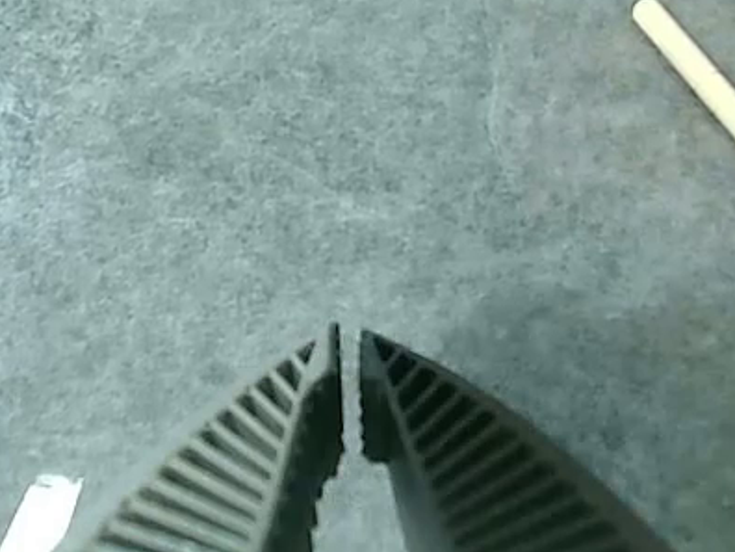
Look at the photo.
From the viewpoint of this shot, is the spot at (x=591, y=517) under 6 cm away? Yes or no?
no
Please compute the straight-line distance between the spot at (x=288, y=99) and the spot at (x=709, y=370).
9.9 cm
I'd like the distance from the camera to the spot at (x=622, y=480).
14.8 cm
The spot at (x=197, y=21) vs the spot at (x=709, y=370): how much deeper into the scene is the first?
4.0 cm
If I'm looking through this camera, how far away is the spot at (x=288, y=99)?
17.8 cm
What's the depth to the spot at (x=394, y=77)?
17.2 cm
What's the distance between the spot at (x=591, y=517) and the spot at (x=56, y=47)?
16.4 cm
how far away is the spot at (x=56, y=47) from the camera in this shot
19.6 cm
